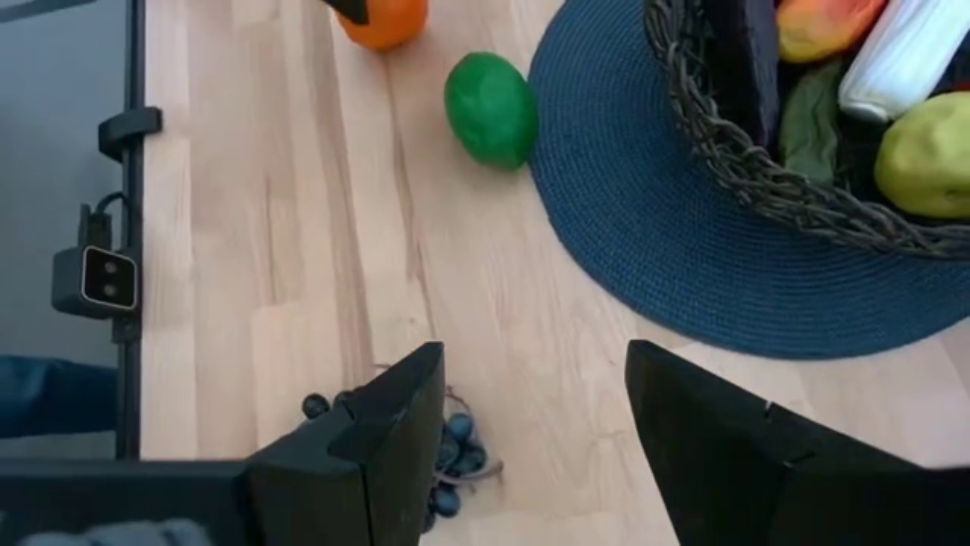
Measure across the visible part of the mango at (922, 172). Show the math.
True span ≈ 6.7 cm
Endpoints: (922, 103), (922, 214)
Apparent span = 214 - 103 = 111 px
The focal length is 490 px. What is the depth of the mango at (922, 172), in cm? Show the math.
Depth = focal length * true span / apparent span = 490 * 6.7 / 111 = 29.6 cm
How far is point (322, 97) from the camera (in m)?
0.426
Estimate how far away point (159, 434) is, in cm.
35.9
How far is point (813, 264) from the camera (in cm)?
33.6
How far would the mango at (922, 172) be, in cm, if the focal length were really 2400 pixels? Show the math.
Depth = focal length * true span / apparent span = 2400 * 6.7 / 111 = 144.9 cm
